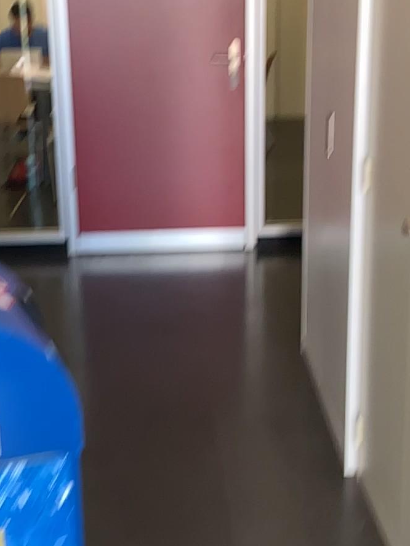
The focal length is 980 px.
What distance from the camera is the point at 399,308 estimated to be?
247 cm

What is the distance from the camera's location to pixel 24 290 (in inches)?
189

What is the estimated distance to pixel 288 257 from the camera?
4.05 m

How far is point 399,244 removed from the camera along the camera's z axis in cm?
247

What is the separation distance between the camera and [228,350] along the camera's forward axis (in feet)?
13.7

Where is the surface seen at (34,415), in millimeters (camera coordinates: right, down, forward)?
(-245, 204, 1412)

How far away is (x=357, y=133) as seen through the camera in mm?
2696

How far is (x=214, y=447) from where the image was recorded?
333 cm

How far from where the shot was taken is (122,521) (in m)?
2.89

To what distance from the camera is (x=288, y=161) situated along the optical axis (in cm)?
442
